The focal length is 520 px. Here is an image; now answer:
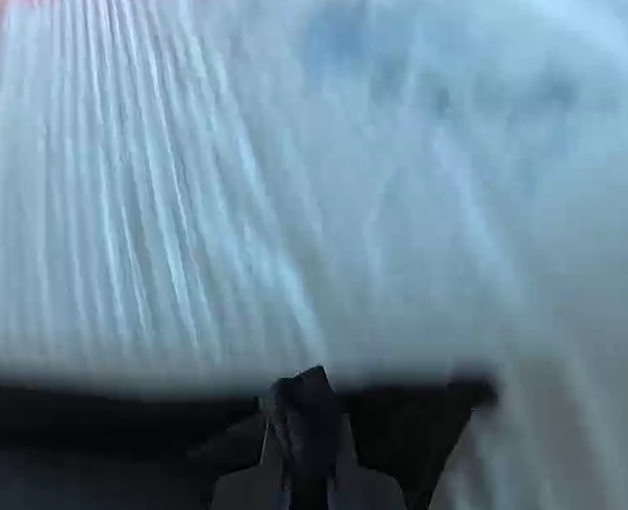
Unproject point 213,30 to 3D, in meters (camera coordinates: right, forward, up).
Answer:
(-0.060, 0.294, 0.138)

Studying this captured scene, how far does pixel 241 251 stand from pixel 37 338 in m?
0.097

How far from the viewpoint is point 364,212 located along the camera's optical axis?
221 millimetres

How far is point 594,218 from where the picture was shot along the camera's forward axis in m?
0.212

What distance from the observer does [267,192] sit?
229mm

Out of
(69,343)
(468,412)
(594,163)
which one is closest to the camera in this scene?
(468,412)

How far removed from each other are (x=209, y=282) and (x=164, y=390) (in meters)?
0.047

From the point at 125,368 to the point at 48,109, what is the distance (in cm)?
17.6

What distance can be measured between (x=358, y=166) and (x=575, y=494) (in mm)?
164

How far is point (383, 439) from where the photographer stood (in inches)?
6.23

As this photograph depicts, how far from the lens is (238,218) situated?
0.732 ft

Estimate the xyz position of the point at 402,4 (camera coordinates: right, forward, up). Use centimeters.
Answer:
(5.6, 29.7, 15.7)

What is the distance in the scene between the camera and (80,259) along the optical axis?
0.219 m

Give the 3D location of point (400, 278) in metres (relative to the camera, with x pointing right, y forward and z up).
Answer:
(0.034, 0.204, -0.009)

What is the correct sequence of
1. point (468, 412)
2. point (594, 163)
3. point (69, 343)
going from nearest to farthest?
point (468, 412), point (69, 343), point (594, 163)

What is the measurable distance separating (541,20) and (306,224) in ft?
0.699

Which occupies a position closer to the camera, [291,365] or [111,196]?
[291,365]

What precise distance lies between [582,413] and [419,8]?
247 mm

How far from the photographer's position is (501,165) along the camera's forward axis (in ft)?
0.752

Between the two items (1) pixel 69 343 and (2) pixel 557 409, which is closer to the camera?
(2) pixel 557 409

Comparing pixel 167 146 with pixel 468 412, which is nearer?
pixel 468 412

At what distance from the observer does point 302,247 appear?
214mm

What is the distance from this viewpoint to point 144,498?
14.8 centimetres
